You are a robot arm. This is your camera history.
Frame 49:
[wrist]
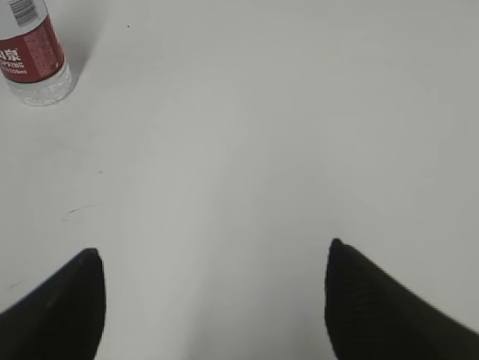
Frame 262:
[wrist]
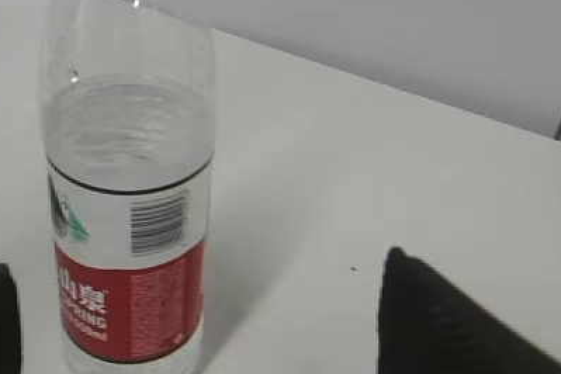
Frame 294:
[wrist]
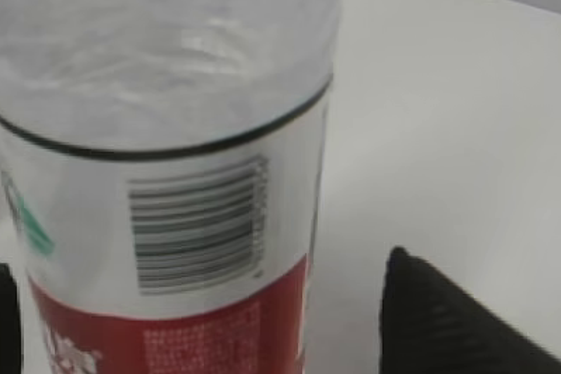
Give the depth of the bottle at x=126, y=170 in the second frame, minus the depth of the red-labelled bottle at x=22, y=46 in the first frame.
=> -154mm
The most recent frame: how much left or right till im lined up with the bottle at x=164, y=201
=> left by 6mm
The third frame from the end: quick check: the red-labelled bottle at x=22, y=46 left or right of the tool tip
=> left
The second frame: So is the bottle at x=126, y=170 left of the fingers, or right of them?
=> left
